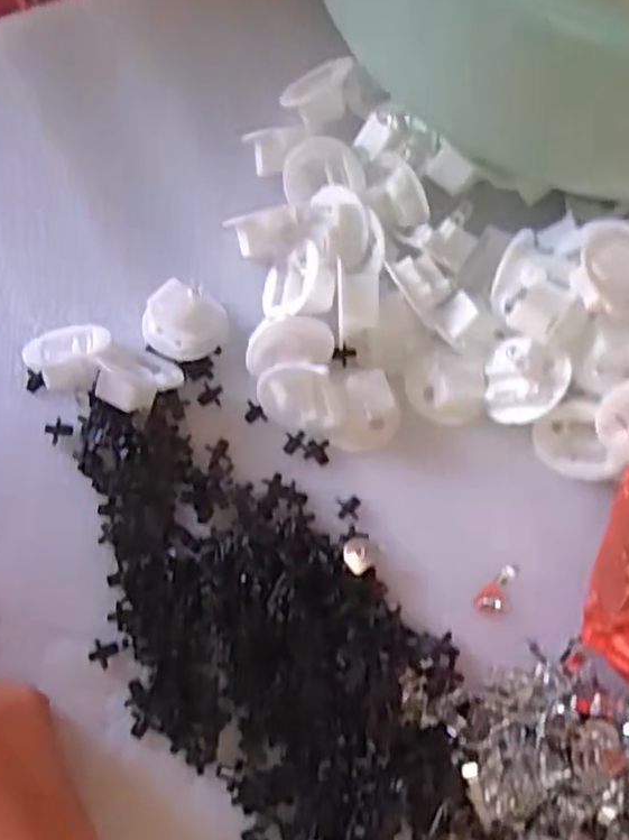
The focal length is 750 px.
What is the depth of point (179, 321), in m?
0.28
